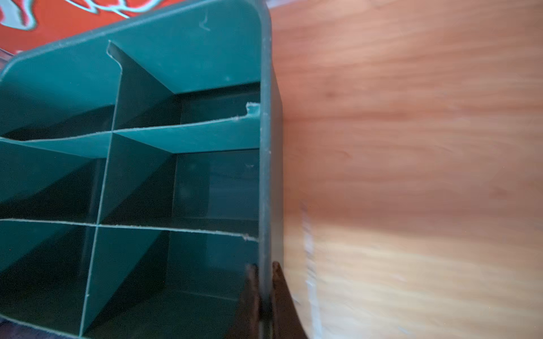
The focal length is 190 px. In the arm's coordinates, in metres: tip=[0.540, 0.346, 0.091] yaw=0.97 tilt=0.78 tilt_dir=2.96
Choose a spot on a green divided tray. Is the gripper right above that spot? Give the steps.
Green divided tray: at (142, 156)
Spot straight below the gripper: (292, 249)
Offset right in the picture ≈ -0.106 m
Offset up in the picture ≈ 0.068 m
Picture right, in the arm's axes = (cos(yaw), sin(yaw)) = (cos(0.97), sin(0.97)) = (0.565, 0.825)
Picture up, in the arm's axes = (-sin(yaw), cos(yaw)) = (-0.825, 0.565)
Move = offset right · picture right + offset up · picture up = -0.106 · (0.565, 0.825) + 0.068 · (-0.825, 0.565) = (-0.116, -0.049) m
New position = tip + move = (0.540, 0.346) + (-0.116, -0.049) = (0.424, 0.297) m
Distance to move = √((-0.116)² + (-0.049)²) = 0.126 m
Lined up (within 0.02 m)? 0.126 ≥ 0.02, so no
